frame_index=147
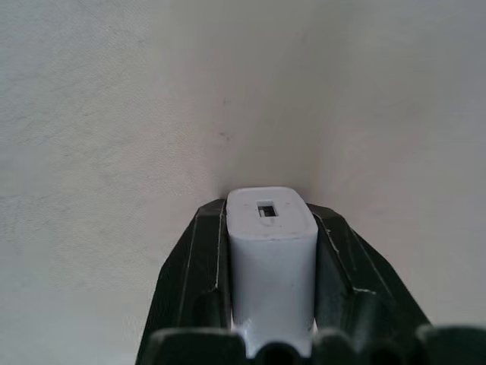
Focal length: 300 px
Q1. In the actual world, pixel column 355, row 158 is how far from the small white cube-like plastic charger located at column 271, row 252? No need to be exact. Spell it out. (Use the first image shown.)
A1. four centimetres

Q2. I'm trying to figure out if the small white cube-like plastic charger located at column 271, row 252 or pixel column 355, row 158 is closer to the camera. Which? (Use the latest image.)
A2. the small white cube-like plastic charger located at column 271, row 252

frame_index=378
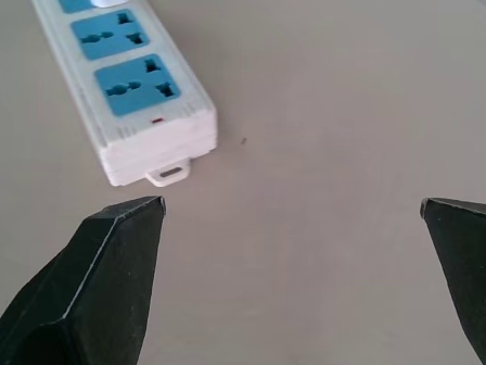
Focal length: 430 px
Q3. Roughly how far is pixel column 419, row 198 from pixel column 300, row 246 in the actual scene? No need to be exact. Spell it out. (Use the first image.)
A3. five centimetres

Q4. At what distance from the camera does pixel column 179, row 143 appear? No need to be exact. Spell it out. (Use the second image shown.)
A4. twenty-one centimetres

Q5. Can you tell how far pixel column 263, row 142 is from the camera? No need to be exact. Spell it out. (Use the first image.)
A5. nine centimetres

